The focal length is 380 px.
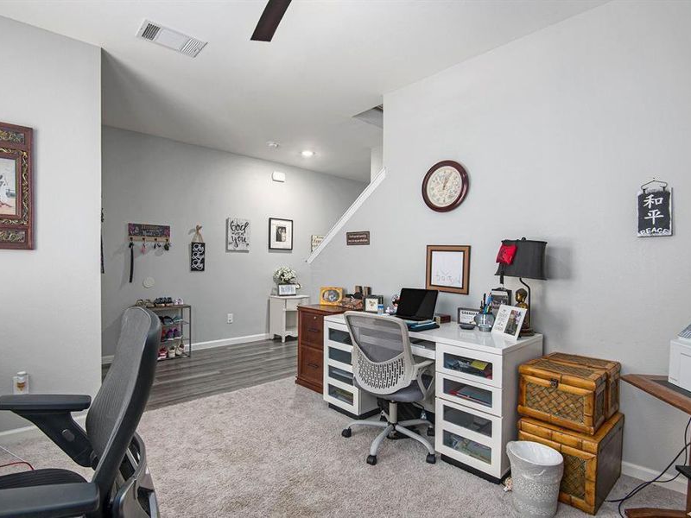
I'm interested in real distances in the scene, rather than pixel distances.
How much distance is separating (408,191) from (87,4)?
2.66 m

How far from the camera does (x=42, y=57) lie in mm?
2606

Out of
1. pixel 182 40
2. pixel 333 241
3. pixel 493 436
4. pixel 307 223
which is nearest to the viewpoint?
pixel 493 436

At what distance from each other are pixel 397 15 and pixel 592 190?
1.67m

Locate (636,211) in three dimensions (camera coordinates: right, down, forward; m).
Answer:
(1.69, -0.28, 2.27)

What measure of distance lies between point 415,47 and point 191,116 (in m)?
2.62

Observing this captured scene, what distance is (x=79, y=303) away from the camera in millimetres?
2754

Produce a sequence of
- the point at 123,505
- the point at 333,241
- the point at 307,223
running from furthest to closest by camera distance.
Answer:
the point at 307,223
the point at 333,241
the point at 123,505

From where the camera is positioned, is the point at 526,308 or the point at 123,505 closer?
the point at 123,505

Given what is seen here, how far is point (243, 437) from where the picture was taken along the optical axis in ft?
8.73

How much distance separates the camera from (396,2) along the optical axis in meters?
2.35

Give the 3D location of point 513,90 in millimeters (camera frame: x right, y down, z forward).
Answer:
(1206, -1219, 2770)

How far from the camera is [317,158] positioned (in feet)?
19.3

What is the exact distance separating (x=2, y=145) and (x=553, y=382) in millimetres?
3749

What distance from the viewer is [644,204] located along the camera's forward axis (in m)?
2.23

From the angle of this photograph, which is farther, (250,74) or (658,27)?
(250,74)

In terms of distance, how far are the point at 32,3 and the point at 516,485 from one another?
4018 millimetres

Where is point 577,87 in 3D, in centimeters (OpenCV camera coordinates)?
(148, -110, 248)

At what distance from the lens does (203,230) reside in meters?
5.28

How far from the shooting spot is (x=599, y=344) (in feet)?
7.87

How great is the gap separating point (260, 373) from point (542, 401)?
9.51 ft

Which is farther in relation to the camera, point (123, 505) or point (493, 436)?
point (493, 436)

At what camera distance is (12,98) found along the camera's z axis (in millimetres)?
2491
